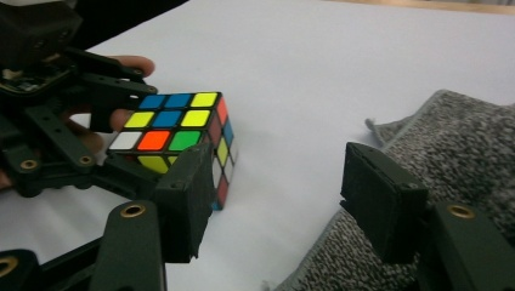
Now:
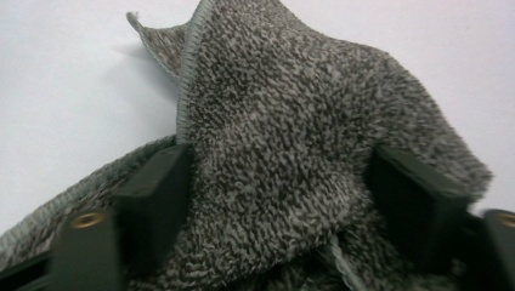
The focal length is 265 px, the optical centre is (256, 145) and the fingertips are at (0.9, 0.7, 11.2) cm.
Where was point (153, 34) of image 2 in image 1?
[382, 128]
